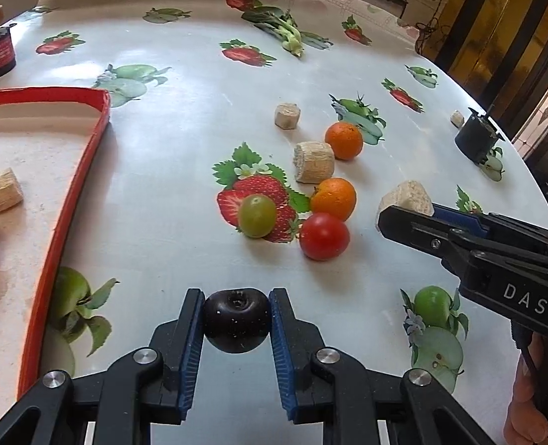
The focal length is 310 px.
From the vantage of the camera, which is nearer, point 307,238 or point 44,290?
point 44,290

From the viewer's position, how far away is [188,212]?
19.8 cm

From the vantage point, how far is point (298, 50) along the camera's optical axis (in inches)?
15.82

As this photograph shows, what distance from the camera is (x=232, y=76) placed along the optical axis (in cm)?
32.1

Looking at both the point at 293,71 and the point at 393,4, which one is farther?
the point at 393,4

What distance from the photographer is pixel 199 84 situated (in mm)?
293

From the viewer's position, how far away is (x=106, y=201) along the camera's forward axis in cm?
18.3

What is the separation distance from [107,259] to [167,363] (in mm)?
112

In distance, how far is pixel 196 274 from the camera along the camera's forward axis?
0.573 feet

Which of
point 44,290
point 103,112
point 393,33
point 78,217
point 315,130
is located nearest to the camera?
point 44,290

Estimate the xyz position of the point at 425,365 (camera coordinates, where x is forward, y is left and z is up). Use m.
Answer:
(0.183, -0.111, -0.100)

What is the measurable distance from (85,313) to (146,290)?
3.8cm

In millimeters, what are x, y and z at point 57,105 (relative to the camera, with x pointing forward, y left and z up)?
(204, 185, 103)

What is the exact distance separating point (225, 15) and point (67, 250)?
50.6 centimetres

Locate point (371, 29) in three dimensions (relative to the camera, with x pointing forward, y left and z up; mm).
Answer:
(604, -249, 456)

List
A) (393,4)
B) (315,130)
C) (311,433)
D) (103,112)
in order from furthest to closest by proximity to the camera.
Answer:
(393,4), (315,130), (103,112), (311,433)

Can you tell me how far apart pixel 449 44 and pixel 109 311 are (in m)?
1.685

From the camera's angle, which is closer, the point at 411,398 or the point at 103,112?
the point at 411,398

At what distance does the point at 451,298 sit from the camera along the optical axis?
225mm

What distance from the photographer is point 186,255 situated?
180 mm

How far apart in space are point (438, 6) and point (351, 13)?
1.035m

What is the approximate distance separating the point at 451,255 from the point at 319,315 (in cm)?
8.8

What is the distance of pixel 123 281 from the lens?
0.157 m
